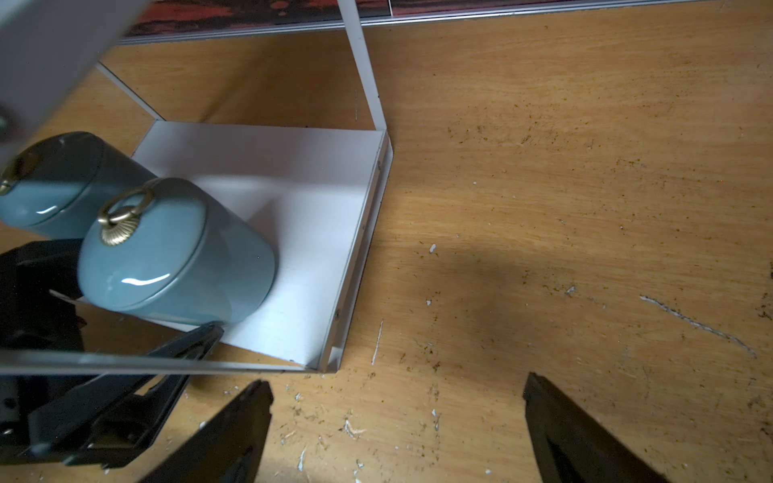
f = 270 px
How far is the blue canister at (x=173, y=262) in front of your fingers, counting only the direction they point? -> Approximately 5.7 centimeters
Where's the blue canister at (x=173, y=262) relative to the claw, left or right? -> Left
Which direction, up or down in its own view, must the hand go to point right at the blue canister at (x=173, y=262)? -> Up
